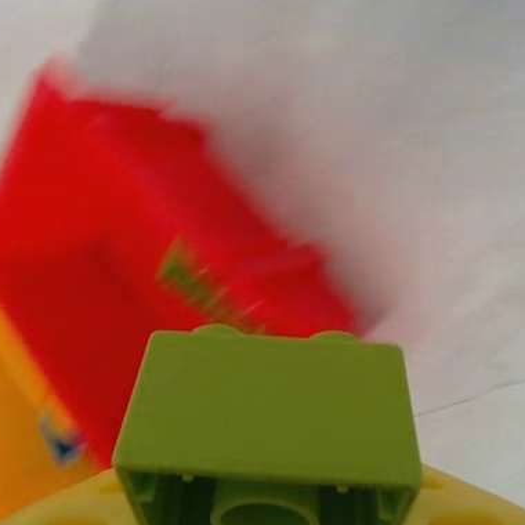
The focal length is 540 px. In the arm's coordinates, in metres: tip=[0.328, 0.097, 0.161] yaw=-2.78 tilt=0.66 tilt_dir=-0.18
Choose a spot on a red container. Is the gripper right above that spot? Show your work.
Red container: at (116, 235)
Spot straight below the gripper: (476, 329)
Offset right in the image: about -0.200 m
Offset up in the image: about 0.035 m
Image right, in the arm's axes = (cos(yaw), sin(yaw)) = (cos(-2.78), sin(-2.78)) = (-0.935, -0.354)
Image up, in the arm's axes = (-sin(yaw), cos(yaw)) = (0.354, -0.935)
Move = offset right * image right + offset up * image up = -0.200 * (-0.935, -0.354) + 0.035 * (0.354, -0.935) = (0.199, 0.038) m
Target = tip + move = (0.328, 0.097) + (0.199, 0.038) = (0.527, 0.135) m
Distance to move = sqrt(0.199^2 + 0.038^2) = 0.203 m
Lined up (within 0.02 m)? 0.203 >= 0.02, so no
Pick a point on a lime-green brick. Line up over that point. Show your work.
Lime-green brick: at (270, 467)
Spot straight below the gripper: (476, 329)
Offset right in the image: about 0.020 m (measured in the arm's xy plane; from this camera angle, the point appears left of the landing spot)
Offset up in the image: about 0.021 m (measured in the arm's xy plane; from this camera angle, the point appears below the landing spot)
Image right, in the arm's axes = (cos(yaw), sin(yaw)) = (cos(-2.78), sin(-2.78)) = (-0.935, -0.354)
Image up, in the arm's axes = (-sin(yaw), cos(yaw)) = (0.354, -0.935)
Move = offset right * image right + offset up * image up = 0.020 * (-0.935, -0.354) + 0.021 * (0.354, -0.935) = (-0.011, -0.027) m
Target = tip + move = (0.328, 0.097) + (-0.011, -0.027) = (0.317, 0.070) m
Distance to move = sqrt((-0.011)^2 + (-0.027)^2) = 0.029 m
Lined up before moving (within 0.02 m)? 0.029 >= 0.02, so no
